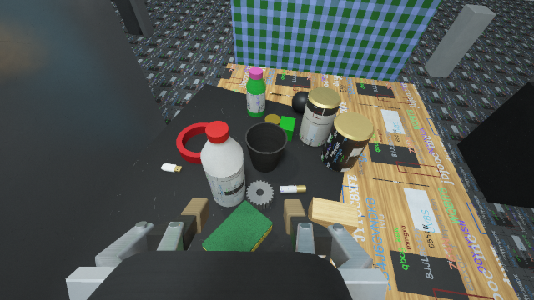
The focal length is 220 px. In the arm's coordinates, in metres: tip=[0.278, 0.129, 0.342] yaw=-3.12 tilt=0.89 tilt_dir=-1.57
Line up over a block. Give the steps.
Block: at (334, 213)
Going straight down, the gripper lands at: (252, 277)
Gap right in the picture ≈ 0.134 m
Gap up in the picture ≈ 0.087 m
Picture right, in the arm's axes = (cos(yaw), sin(yaw)) = (cos(-3.12), sin(-3.12)) = (-1.000, -0.022)
Picture up, in the arm's axes = (-sin(yaw), cos(yaw)) = (0.022, -1.000)
Move = gap right · picture right + gap up · picture up = 0.134 · (-1.000, -0.022) + 0.087 · (0.022, -1.000) = (-0.132, -0.090) m
New position = tip + move = (0.278, 0.129) + (-0.132, -0.090) = (0.146, 0.039) m
Distance to move = √((-0.132)² + (-0.090)²) = 0.160 m
Already lined up (within 0.02 m)? 0.160 ≥ 0.02, so no
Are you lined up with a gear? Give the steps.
Gear: at (259, 190)
Going straight down, the gripper lands at: (252, 277)
Gap right in the picture ≈ 0.009 m
Gap up in the picture ≈ 0.141 m
Picture right, in the arm's axes = (cos(yaw), sin(yaw)) = (cos(-3.12), sin(-3.12)) = (-1.000, -0.022)
Picture up, in the arm's axes = (-sin(yaw), cos(yaw)) = (0.022, -1.000)
Move = gap right · picture right + gap up · picture up = 0.009 · (-1.000, -0.022) + 0.141 · (0.022, -1.000) = (-0.006, -0.141) m
New position = tip + move = (0.278, 0.129) + (-0.006, -0.141) = (0.272, -0.012) m
Distance to move = √((-0.006)² + (-0.141)²) = 0.141 m
Lined up (within 0.02 m)? 0.141 ≥ 0.02, so no
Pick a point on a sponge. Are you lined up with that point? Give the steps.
Sponge: at (239, 231)
Going straight down, the gripper lands at: (252, 277)
Gap right in the picture ≈ -0.022 m
Gap up in the picture ≈ 0.059 m
Picture right, in the arm's axes = (cos(yaw), sin(yaw)) = (cos(-3.12), sin(-3.12)) = (-1.000, -0.022)
Picture up, in the arm's axes = (-sin(yaw), cos(yaw)) = (0.022, -1.000)
Move = gap right · picture right + gap up · picture up = -0.022 · (-1.000, -0.022) + 0.059 · (0.022, -1.000) = (0.023, -0.059) m
New position = tip + move = (0.278, 0.129) + (0.023, -0.059) = (0.301, 0.070) m
Distance to move = √(0.023² + (-0.059)²) = 0.063 m
Lined up (within 0.02 m)? 0.063 ≥ 0.02, so no
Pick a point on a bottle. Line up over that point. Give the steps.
Bottle: at (224, 165)
Going straight down, the gripper lands at: (252, 277)
Gap right in the picture ≈ -0.042 m
Gap up in the picture ≈ 0.120 m
Picture right, in the arm's axes = (cos(yaw), sin(yaw)) = (cos(-3.12), sin(-3.12)) = (-1.000, -0.022)
Picture up, in the arm's axes = (-sin(yaw), cos(yaw)) = (0.022, -1.000)
Move = gap right · picture right + gap up · picture up = -0.042 · (-1.000, -0.022) + 0.120 · (0.022, -1.000) = (0.045, -0.119) m
New position = tip + move = (0.278, 0.129) + (0.045, -0.119) = (0.323, 0.010) m
Distance to move = √(0.045² + (-0.119)²) = 0.127 m
Already lined up (within 0.02 m)? 0.127 ≥ 0.02, so no
